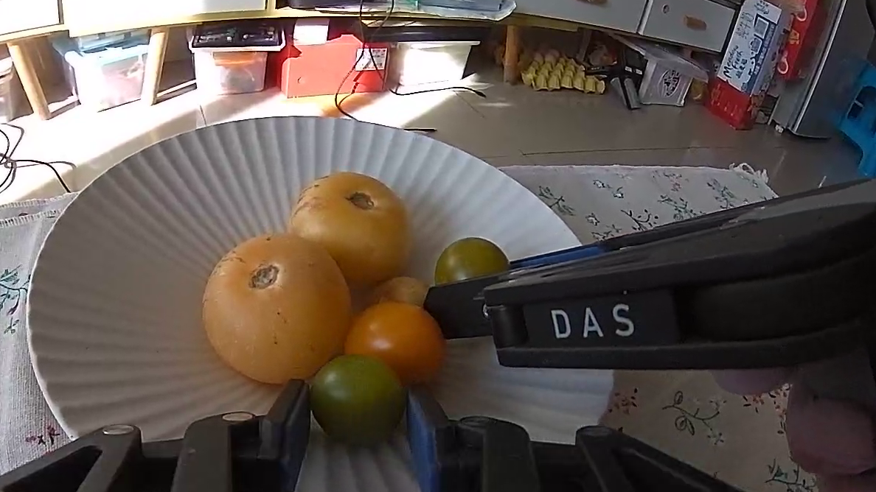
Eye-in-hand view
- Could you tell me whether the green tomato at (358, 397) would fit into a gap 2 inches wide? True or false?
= True.
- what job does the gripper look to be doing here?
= picking up small round produce
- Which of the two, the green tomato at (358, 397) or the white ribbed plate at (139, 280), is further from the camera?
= white ribbed plate
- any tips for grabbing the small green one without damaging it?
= grip gently, avoid squeezing hard
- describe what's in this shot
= A black gripper and another black tool marked DAS reach over a white ribbed plate of round orange and green produce, with a floral cloth underneath and storage boxes in the background.
